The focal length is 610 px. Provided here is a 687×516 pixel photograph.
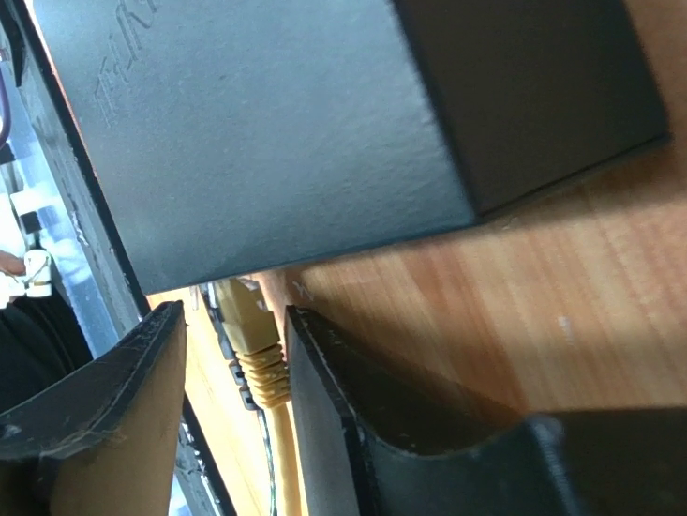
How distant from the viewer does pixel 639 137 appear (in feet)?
0.192

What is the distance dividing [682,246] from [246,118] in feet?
0.163

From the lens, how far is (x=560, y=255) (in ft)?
0.256

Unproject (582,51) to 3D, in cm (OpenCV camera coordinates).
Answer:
(2.1, -1.8, 5.6)

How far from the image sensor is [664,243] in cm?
6.6

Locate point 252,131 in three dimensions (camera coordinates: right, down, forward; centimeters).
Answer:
(-1.2, -1.6, 7.6)

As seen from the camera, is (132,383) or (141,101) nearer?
(132,383)

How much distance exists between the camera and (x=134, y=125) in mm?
121

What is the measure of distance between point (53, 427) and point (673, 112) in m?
0.074

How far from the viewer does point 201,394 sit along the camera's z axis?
29.8cm

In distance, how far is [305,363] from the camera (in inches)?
4.17

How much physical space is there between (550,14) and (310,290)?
0.095 meters

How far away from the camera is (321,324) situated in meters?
0.127

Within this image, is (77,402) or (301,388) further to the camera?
(301,388)

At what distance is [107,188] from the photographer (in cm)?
17.1

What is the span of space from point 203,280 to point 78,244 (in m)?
0.409

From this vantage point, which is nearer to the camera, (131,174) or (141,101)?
(141,101)

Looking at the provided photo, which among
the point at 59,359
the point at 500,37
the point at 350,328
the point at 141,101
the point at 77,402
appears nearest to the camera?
the point at 500,37

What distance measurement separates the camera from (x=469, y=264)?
92mm

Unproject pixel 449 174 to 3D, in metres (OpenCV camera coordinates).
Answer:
(0.008, -0.007, 0.050)

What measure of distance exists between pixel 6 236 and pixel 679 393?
1.112 metres

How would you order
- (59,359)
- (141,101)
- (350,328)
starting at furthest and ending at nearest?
(59,359) > (350,328) > (141,101)

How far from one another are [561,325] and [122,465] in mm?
56
